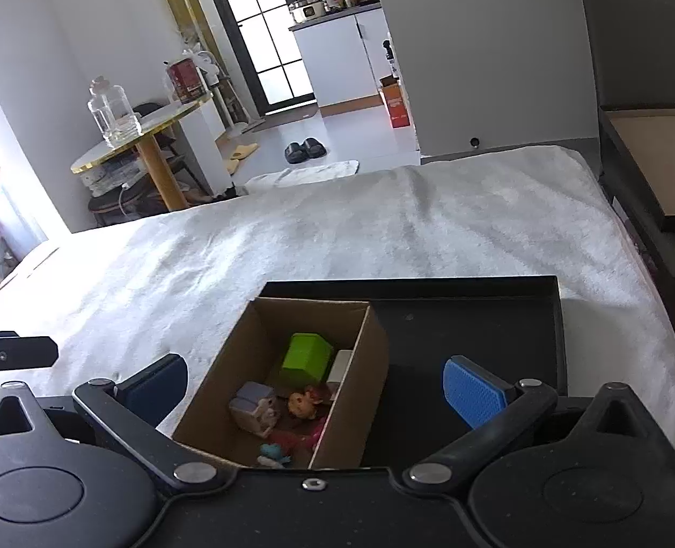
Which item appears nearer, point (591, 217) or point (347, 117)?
point (591, 217)

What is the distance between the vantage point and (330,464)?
11.77 inches

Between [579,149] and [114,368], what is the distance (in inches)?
67.88

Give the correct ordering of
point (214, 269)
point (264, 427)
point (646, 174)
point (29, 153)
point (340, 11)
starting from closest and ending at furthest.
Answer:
point (264, 427) < point (646, 174) < point (214, 269) < point (29, 153) < point (340, 11)

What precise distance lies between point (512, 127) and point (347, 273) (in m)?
1.315

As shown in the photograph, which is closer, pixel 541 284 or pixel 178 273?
pixel 541 284

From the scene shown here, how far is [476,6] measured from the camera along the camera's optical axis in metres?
1.206

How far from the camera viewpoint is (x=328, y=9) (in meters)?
2.330

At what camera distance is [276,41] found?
2.856m

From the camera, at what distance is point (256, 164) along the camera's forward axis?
2.412 m

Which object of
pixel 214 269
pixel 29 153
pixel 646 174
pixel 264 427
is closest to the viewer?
pixel 264 427

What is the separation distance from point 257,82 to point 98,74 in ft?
5.801

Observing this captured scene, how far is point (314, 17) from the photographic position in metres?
2.317

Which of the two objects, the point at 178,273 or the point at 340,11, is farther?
the point at 340,11

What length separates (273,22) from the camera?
2.746 m

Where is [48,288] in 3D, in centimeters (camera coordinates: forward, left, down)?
(91.7, 81.5, 4.8)

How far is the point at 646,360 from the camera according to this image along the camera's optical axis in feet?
1.049

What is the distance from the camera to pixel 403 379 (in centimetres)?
41.8

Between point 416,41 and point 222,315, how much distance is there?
1332mm

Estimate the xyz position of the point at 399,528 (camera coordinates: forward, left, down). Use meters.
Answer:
(0.047, -0.009, 0.035)

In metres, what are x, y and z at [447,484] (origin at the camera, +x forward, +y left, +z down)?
(0.055, -0.018, 0.033)

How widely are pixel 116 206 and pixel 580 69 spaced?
2.049m

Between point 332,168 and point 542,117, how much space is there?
1.057 m
